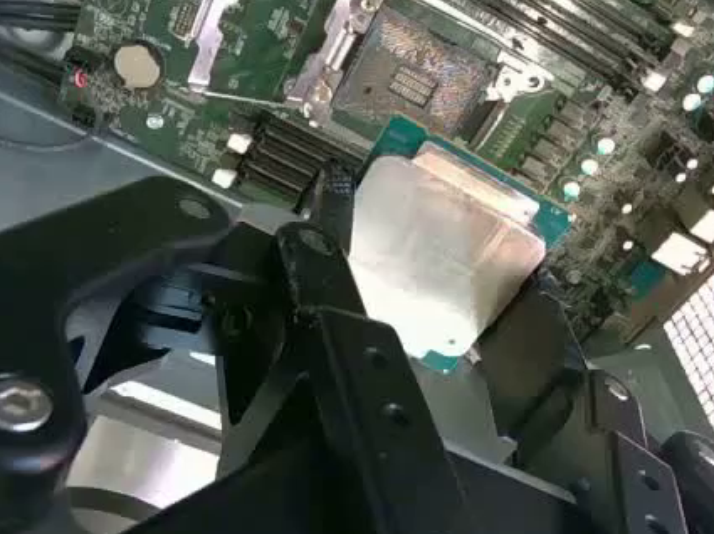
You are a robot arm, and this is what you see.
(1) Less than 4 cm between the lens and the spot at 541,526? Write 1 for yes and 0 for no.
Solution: 0
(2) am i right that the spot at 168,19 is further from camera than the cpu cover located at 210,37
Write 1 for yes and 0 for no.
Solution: 1
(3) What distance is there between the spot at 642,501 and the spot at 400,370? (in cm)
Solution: 3.6 cm
